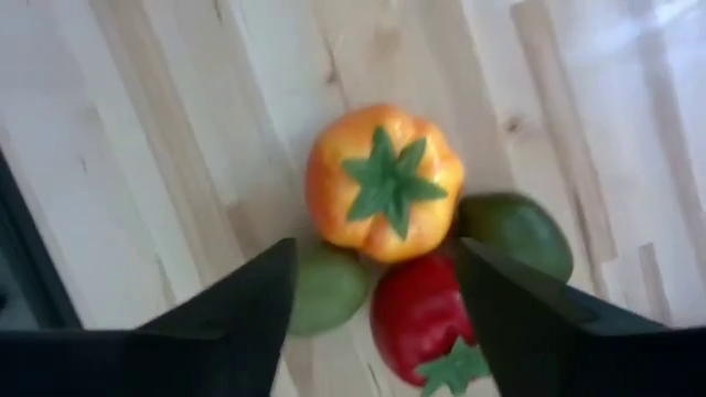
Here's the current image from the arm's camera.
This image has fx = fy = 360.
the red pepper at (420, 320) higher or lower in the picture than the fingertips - Lower.
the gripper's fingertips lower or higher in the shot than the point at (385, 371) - Higher.
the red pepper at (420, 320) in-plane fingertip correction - Right by 0.9 inches / down by 2.4 inches.
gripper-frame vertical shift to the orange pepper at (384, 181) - Up by 0.2 inches.
